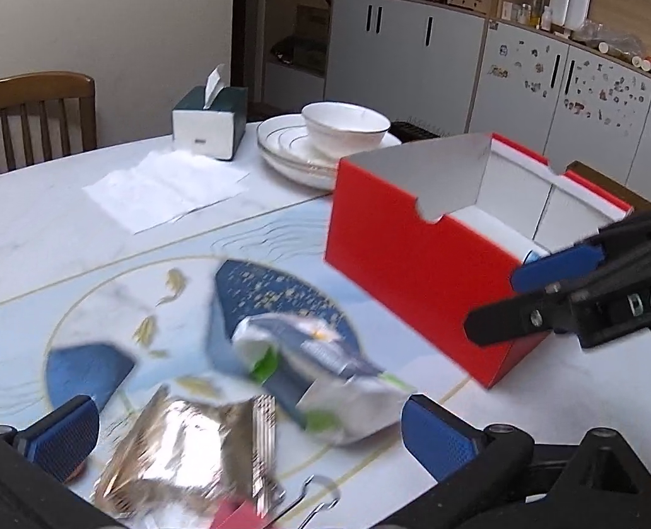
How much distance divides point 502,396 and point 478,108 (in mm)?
2045

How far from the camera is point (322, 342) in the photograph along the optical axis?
0.284 m

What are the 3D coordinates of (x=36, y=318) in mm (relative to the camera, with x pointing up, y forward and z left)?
(-45, 346, 244)

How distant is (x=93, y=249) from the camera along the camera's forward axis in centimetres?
43.8

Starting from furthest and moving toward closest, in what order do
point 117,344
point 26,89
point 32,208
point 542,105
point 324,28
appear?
point 324,28 > point 542,105 > point 26,89 > point 32,208 > point 117,344

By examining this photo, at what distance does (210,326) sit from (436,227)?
7.72 inches

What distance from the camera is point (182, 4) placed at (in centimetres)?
121.6

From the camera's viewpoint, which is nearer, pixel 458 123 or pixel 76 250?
pixel 76 250

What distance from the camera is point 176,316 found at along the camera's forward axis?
37.8 cm

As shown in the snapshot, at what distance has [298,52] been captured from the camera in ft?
9.526

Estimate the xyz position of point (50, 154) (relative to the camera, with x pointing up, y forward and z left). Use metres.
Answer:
(0.314, 1.111, 0.739)

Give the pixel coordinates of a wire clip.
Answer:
(316, 497)

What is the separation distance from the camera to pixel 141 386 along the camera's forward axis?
0.310m

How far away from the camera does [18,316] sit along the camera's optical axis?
34.2cm

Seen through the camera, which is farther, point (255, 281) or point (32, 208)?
point (32, 208)

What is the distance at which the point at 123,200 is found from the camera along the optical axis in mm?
522

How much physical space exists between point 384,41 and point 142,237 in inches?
90.58

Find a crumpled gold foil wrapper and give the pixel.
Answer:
(187, 449)

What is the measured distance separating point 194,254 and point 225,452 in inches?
9.74
